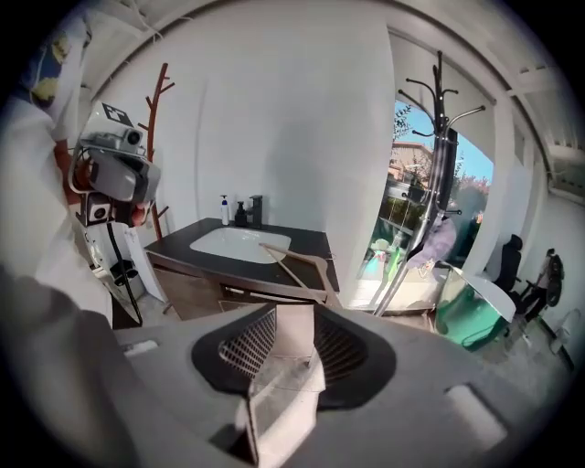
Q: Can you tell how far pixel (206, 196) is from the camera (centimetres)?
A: 81 centimetres
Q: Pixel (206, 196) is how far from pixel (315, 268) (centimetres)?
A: 83 centimetres
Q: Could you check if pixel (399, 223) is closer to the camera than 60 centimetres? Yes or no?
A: no
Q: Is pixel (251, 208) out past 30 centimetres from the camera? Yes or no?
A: yes
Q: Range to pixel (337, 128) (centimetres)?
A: 59 centimetres
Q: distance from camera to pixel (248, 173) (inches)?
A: 29 inches
